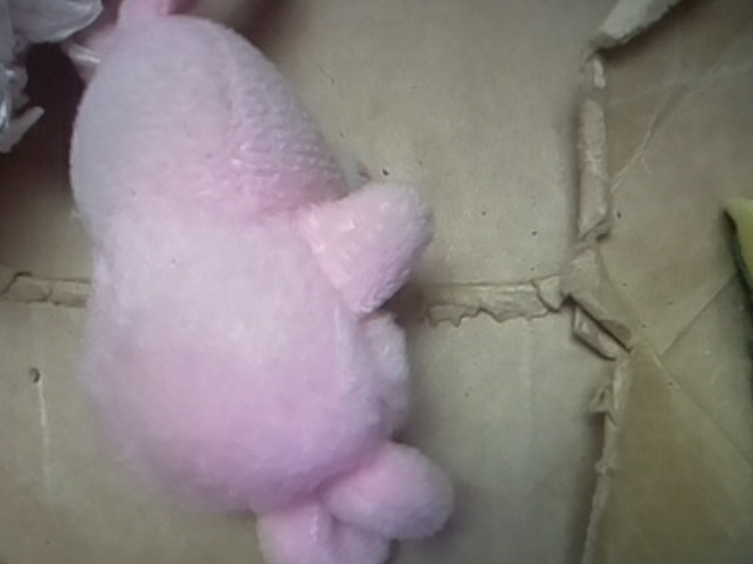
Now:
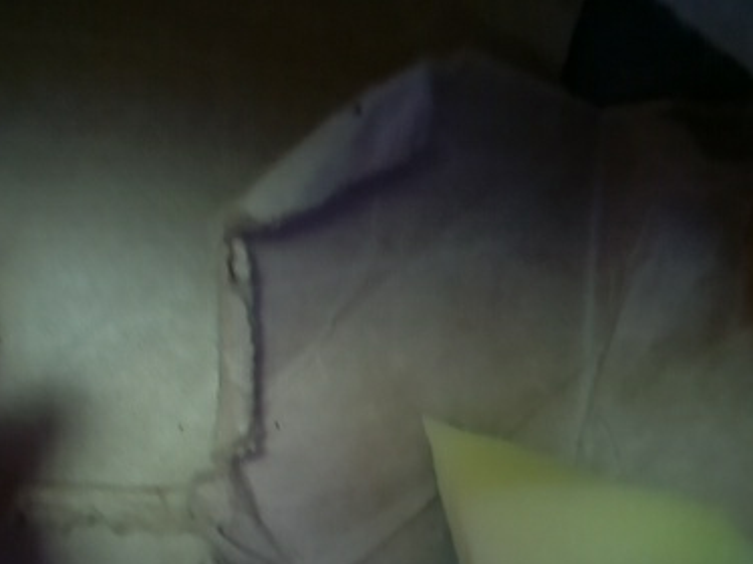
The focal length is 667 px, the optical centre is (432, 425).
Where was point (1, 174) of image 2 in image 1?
[366, 42]
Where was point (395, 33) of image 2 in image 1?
out of view
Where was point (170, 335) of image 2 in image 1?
[517, 159]
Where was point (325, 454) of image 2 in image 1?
[652, 240]
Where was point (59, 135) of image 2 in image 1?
[408, 6]
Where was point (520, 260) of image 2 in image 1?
out of view
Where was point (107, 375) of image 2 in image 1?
[474, 195]
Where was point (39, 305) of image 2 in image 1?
[413, 144]
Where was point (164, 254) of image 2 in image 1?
[504, 94]
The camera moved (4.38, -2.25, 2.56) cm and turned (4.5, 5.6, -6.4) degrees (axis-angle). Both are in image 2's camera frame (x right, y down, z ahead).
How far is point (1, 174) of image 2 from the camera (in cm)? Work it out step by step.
Match in image 1: (366, 42)
Lens distortion: too large to triangulate
Estimated depth: about 8.7 cm
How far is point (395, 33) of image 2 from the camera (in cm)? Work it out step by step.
Match in image 1: out of view, so can't triangulate
Estimated depth: about 9.6 cm
